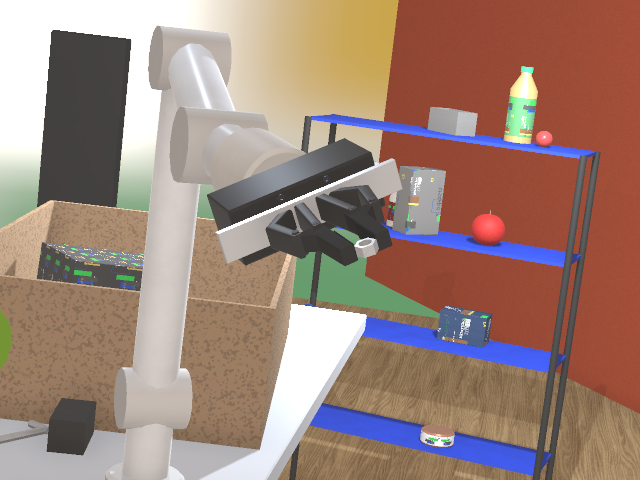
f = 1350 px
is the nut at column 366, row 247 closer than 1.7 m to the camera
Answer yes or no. Yes
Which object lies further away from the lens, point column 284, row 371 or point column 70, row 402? Farther: point column 284, row 371
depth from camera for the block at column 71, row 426 Maybe 1.49 m.
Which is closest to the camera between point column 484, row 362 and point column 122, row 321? Should be point column 122, row 321.
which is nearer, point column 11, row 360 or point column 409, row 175 Point column 11, row 360 is in front.
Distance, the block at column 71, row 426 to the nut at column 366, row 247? Estimated: 0.75 m.
